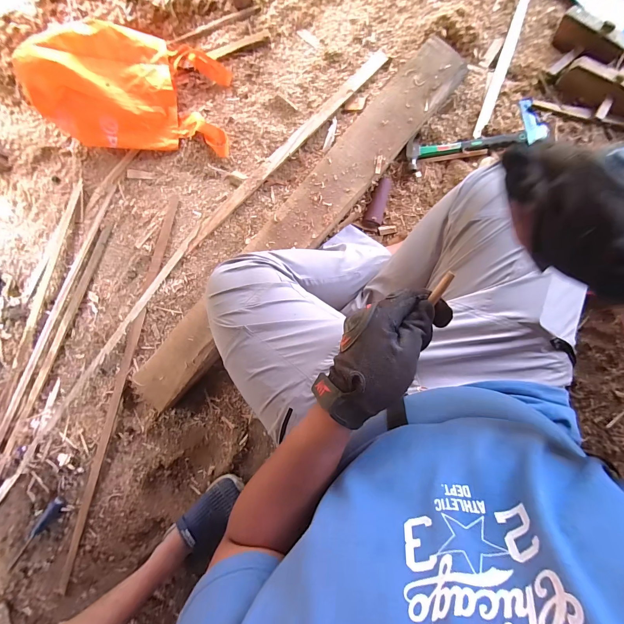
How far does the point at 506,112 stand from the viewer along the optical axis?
26.21 inches

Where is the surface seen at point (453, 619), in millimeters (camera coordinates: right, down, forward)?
(83, 178, 178)

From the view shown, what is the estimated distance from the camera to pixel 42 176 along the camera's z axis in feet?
2.877

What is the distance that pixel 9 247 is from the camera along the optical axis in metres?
0.909

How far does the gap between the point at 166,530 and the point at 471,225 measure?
966 millimetres

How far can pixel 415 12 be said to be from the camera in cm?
73.0

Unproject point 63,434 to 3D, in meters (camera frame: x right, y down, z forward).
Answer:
(-0.668, 0.327, 0.848)

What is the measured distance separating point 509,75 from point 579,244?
0.714 m

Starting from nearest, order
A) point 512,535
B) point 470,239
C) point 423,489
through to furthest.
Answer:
point 512,535
point 423,489
point 470,239

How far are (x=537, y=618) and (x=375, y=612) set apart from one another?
0.091m

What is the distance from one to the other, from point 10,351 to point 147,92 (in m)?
0.818

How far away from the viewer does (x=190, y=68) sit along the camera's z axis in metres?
0.827

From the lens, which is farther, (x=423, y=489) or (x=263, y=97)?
(x=263, y=97)

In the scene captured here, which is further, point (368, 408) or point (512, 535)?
point (368, 408)

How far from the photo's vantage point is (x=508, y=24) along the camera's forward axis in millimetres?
668

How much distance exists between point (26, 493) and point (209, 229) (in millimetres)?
855

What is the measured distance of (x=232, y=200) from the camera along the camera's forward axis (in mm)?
800

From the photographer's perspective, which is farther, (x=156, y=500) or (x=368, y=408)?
(x=156, y=500)

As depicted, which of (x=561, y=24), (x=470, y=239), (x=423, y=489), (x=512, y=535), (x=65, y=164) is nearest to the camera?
(x=512, y=535)

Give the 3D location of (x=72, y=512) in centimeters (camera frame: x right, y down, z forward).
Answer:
(-61.9, 51.7, 82.1)

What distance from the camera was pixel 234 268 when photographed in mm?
568

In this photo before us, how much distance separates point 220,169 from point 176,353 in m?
0.505

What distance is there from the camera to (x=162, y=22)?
802mm
